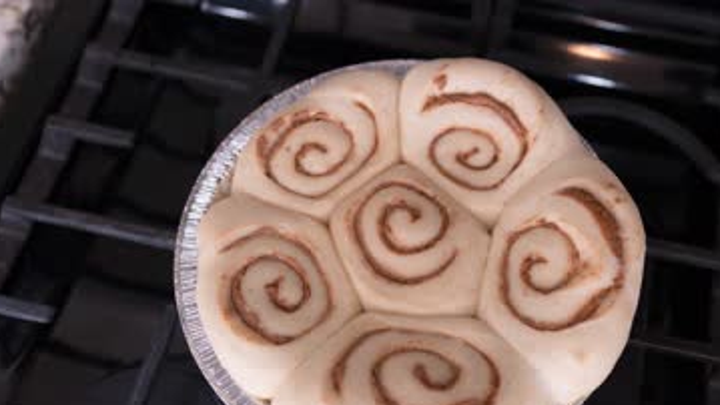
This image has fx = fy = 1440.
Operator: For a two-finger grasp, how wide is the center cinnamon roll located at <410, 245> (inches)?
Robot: About 3.0 inches, judging by the image.
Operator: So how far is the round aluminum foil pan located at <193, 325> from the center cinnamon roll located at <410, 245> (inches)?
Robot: approx 4.3 inches
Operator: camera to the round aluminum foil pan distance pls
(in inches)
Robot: Approximately 26.9 inches.
